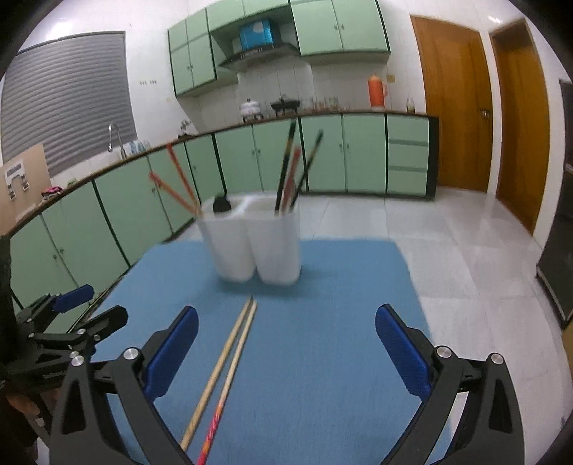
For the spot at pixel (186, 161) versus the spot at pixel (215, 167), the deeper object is the spot at pixel (215, 167).
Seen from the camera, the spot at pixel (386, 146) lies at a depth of 1.55 metres.
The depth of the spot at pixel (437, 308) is 0.77 metres.
